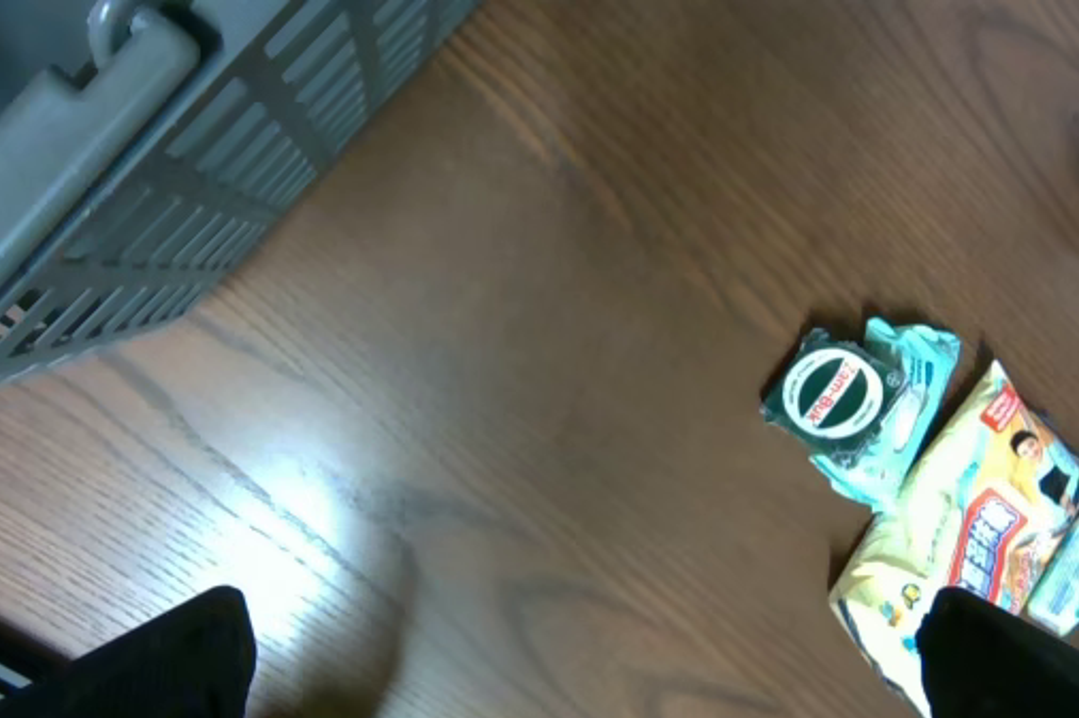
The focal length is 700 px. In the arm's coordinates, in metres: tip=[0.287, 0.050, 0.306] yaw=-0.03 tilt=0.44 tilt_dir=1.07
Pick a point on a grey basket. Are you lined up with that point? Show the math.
Grey basket: at (146, 137)
Going straight down, the gripper lands at: (464, 406)
Error right in the picture ≈ -0.071 m
Error up in the picture ≈ 0.077 m
Picture right, in the arm's axes = (cos(yaw), sin(yaw)) = (cos(-0.03), sin(-0.03)) = (1.000, -0.030)
Picture up, in the arm's axes = (-sin(yaw), cos(yaw)) = (0.030, 1.000)
Move = error right × picture right + error up × picture up = -0.071 × (1.000, -0.030) + 0.077 × (0.030, 1.000) = (-0.069, 0.079) m
Goal = tip + move = (0.287, 0.050) + (-0.069, 0.079) = (0.218, 0.129) m
Length of the move = √((-0.069)² + 0.079²) = 0.105 m
Lined up (within 0.02 m)? 0.105 ≥ 0.02, so no
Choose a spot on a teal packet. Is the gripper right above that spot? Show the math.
Teal packet: at (913, 348)
Going straight down, the gripper lands at: (464, 406)
Error right in the picture ≈ 0.268 m
Error up in the picture ≈ 0.036 m
Picture right, in the arm's axes = (cos(yaw), sin(yaw)) = (cos(-0.03), sin(-0.03)) = (1.000, -0.030)
Picture up, in the arm's axes = (-sin(yaw), cos(yaw)) = (0.030, 1.000)
Move = error right × picture right + error up × picture up = 0.268 × (1.000, -0.030) + 0.036 × (0.030, 1.000) = (0.269, 0.028) m
Goal = tip + move = (0.287, 0.050) + (0.269, 0.028) = (0.556, 0.078) m
Length of the move = √(0.269² + 0.028²) = 0.270 m
Lined up (within 0.02 m)? 0.270 ≥ 0.02, so no
